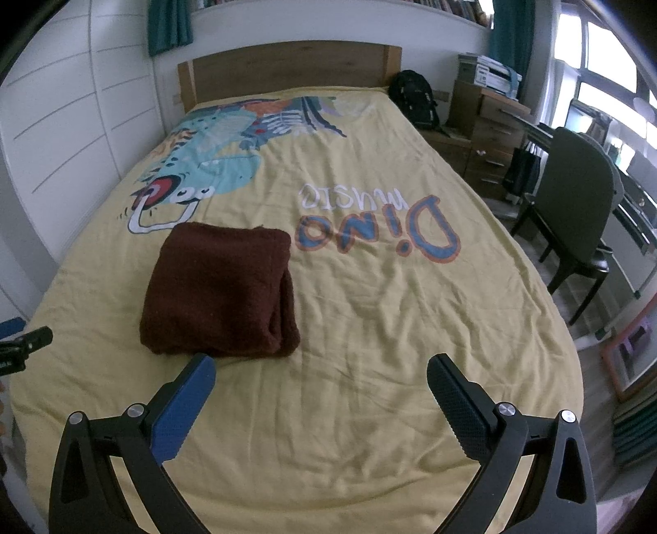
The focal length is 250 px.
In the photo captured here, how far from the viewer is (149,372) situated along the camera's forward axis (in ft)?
1.053

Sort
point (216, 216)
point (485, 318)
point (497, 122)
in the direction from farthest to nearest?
point (497, 122) > point (216, 216) > point (485, 318)

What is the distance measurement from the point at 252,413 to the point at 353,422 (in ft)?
0.435

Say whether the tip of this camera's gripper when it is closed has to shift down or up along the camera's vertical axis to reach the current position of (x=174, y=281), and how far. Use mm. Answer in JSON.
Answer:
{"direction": "up", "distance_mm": 36}

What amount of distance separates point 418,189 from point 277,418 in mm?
656

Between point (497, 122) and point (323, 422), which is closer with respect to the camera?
point (323, 422)

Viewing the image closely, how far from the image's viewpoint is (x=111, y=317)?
377 mm

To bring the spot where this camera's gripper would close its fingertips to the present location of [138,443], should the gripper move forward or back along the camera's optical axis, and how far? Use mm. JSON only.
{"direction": "back", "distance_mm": 82}

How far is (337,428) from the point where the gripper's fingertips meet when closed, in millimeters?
217

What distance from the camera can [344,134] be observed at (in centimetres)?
95.3

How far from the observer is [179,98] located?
1323 millimetres

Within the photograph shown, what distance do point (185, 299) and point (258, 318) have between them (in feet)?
0.401

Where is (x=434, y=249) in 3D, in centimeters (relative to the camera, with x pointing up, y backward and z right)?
(6.5, -48.0, 22.4)

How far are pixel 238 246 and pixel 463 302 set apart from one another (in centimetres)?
38.5

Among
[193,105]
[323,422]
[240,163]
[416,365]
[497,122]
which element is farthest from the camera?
[193,105]

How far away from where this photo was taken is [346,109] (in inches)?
45.11

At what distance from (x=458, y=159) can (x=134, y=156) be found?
2.208m

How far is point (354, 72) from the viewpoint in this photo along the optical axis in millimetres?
1266

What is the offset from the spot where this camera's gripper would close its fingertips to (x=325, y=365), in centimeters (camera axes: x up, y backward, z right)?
(-7.9, -20.9, 0.2)

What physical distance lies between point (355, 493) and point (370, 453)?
5.9 centimetres

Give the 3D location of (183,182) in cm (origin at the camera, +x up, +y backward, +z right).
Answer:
(32.5, -70.1, -46.1)

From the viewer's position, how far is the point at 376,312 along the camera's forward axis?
1.280ft

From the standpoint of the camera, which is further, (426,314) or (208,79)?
(208,79)

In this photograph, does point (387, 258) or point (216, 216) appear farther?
point (216, 216)

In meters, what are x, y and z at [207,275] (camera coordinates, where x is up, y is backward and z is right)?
(0.008, -0.346, -0.171)

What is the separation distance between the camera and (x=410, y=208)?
1.921 ft

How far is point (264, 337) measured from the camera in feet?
0.945
